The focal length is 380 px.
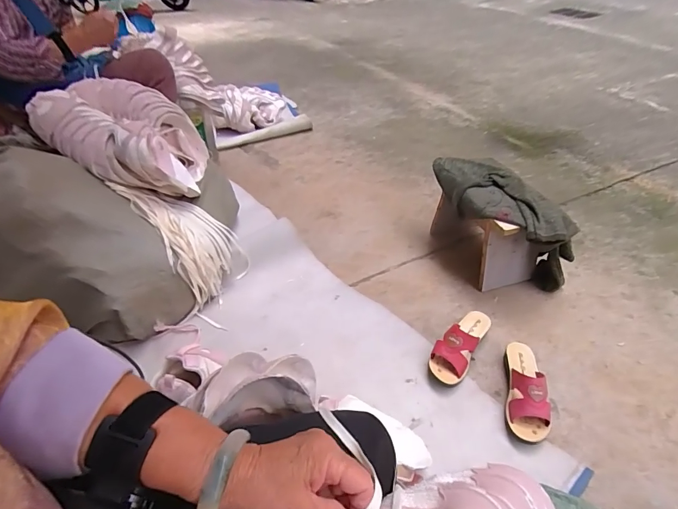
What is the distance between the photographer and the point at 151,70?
1258 mm

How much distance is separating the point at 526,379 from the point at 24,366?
0.776 metres

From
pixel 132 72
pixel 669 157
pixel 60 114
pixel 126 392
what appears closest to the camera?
pixel 126 392

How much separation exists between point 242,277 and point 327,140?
880mm

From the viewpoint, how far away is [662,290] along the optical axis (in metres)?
1.011

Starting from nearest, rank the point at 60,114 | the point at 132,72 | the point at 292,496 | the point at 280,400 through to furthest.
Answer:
the point at 292,496, the point at 280,400, the point at 60,114, the point at 132,72

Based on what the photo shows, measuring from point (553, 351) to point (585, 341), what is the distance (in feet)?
0.291

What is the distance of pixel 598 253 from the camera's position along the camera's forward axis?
113.4 centimetres

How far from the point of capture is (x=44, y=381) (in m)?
0.253

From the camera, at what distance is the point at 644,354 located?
0.850 metres

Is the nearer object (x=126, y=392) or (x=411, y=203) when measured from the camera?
(x=126, y=392)

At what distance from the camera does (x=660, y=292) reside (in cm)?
100.7

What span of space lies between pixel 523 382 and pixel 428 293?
35.1 centimetres

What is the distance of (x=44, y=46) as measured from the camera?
1.029m

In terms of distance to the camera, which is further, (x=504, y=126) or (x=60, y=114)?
(x=504, y=126)

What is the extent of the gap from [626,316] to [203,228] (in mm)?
1113

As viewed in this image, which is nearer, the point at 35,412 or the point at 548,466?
the point at 35,412

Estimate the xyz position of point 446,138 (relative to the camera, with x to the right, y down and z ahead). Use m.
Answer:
(0.499, -0.533, 1.766)

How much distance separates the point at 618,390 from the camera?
0.793 meters

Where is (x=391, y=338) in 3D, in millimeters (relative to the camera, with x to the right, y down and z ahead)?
(131, 206, 925)

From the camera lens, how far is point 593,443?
0.717 m

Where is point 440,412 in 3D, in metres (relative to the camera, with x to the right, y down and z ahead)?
(0.215, 0.332, 0.778)

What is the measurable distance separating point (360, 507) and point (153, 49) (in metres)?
1.429
